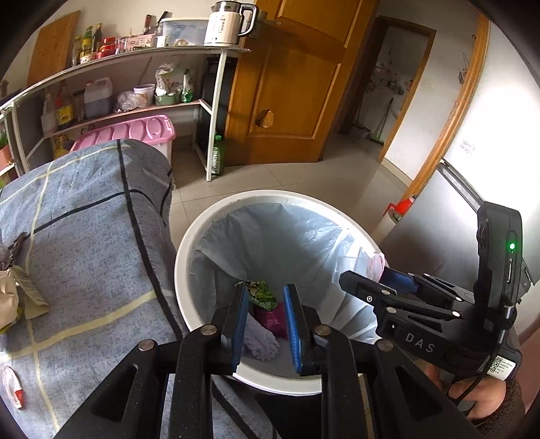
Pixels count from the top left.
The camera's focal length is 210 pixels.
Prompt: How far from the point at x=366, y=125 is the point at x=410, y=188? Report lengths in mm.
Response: 2385 mm.

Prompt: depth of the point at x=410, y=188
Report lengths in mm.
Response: 936 mm.

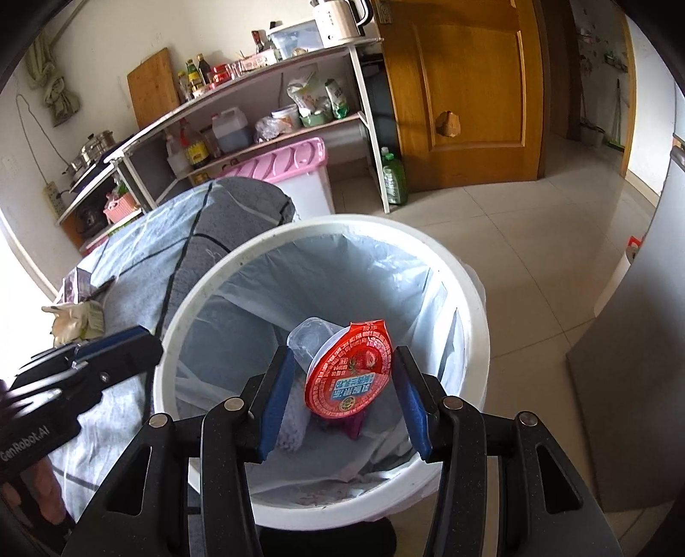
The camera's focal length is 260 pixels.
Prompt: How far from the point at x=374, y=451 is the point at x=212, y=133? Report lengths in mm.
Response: 1392 mm.

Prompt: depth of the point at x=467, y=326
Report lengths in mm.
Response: 136 mm.

